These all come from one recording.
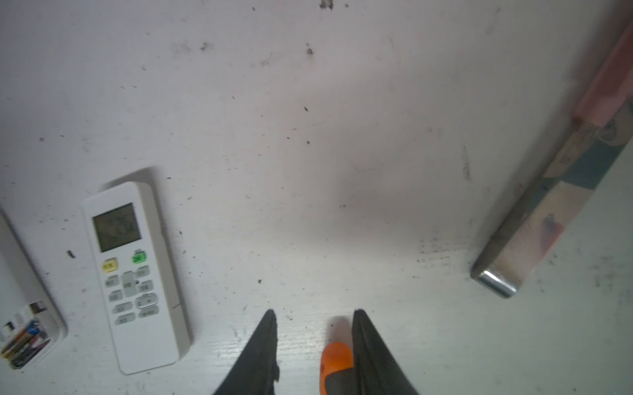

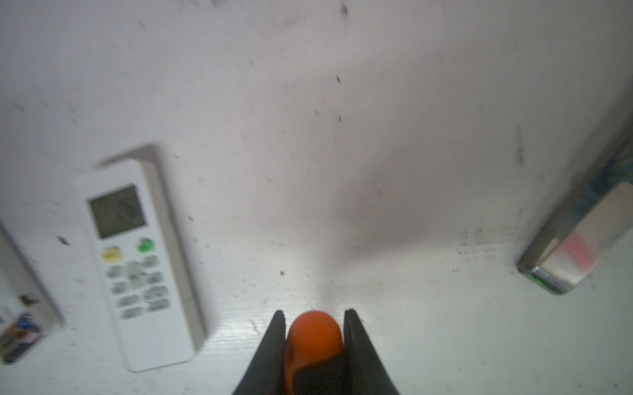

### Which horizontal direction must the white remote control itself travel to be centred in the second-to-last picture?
right

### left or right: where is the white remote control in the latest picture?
left

